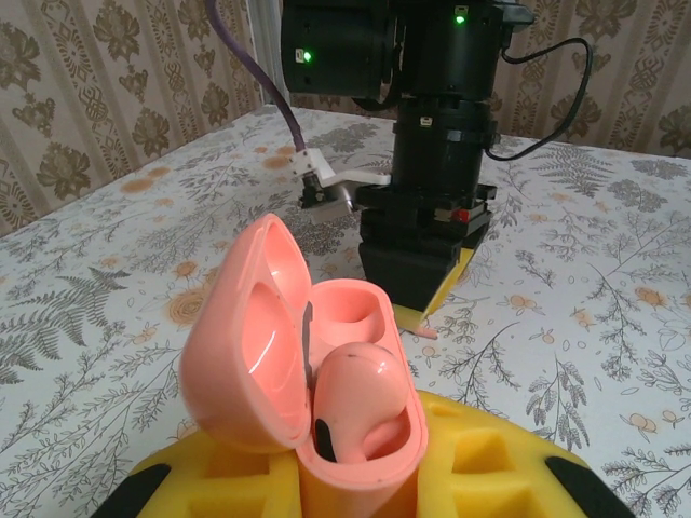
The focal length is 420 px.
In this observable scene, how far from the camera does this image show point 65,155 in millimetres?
525

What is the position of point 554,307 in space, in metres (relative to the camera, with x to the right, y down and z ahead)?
(0.164, 0.038, 0.334)

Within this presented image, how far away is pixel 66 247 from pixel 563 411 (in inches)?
18.48

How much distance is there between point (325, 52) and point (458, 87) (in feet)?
0.253

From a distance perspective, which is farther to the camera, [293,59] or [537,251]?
[537,251]

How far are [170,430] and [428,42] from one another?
0.276m

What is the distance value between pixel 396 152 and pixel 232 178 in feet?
1.092

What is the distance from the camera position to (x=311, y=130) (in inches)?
26.43

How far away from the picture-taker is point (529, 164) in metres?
0.539

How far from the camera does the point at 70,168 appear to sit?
534mm

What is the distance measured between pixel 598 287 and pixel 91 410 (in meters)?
0.394

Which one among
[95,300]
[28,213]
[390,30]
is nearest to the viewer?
[390,30]

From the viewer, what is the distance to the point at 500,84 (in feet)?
2.117

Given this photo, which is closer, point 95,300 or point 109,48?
point 95,300

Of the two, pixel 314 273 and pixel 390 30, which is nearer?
pixel 390 30

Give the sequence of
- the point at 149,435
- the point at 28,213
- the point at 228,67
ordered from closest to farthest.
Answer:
the point at 149,435, the point at 28,213, the point at 228,67

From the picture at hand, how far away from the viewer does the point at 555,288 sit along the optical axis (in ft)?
1.150

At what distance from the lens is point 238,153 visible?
1.989 feet

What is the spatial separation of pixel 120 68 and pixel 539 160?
572mm

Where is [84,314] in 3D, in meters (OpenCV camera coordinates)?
(-0.220, 0.046, 0.347)

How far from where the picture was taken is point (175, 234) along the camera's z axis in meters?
0.440

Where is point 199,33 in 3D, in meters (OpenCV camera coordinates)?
(-0.237, -0.357, 0.659)

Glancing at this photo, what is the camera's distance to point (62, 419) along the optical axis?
0.270m
